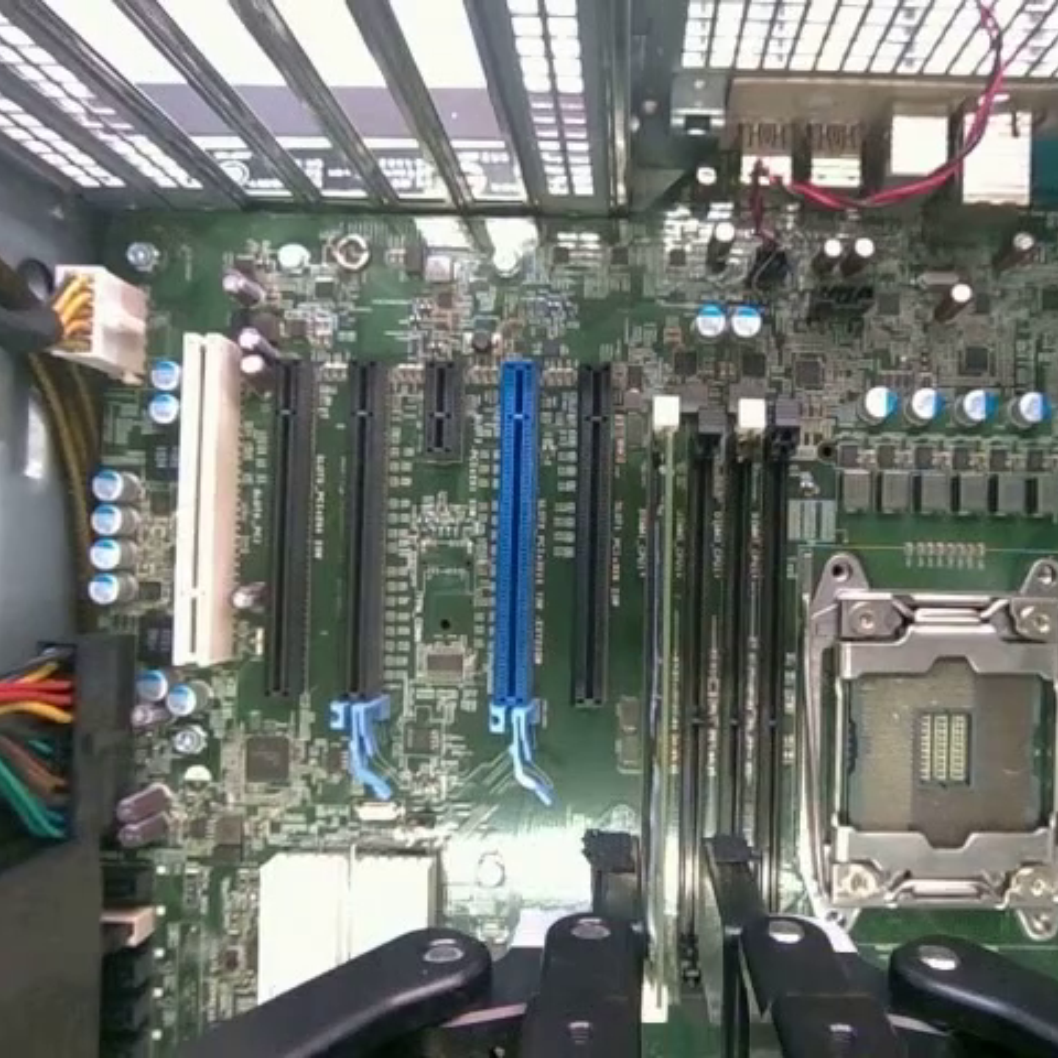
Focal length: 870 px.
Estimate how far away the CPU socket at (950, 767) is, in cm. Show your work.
Physical span: about 8.4 cm
Opposite edges: (946, 906), (956, 593)
Span in the image = sqrt((956 - 946)^2 + (906 - 593)^2) = 313 px
Distance = focal length * physical span / span in the image = 870 * 8.4 / 313 = 23.3 cm
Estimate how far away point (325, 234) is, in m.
0.240
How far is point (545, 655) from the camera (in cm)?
23.6
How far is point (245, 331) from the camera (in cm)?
22.7
